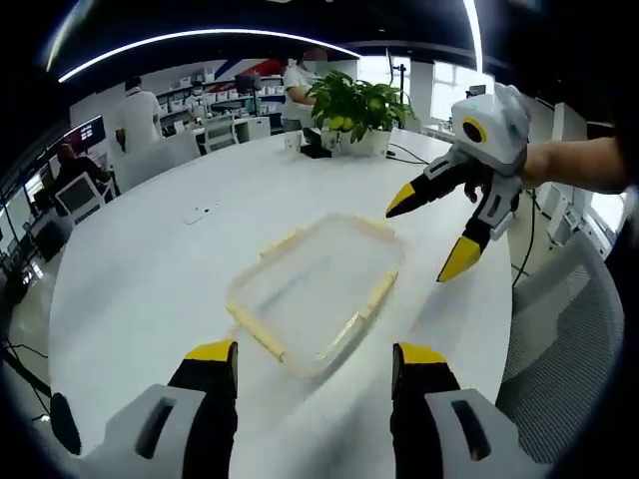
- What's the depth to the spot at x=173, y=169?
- Depth: 73.5 cm.
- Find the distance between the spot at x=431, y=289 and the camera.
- The depth is 25.2 cm.
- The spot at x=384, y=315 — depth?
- The camera is 22.6 cm from the spot at x=384, y=315.
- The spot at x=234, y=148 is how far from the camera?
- Depth: 89.8 cm.
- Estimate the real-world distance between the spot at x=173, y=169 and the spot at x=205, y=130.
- ~214.5 cm
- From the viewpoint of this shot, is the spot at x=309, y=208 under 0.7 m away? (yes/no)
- Yes.
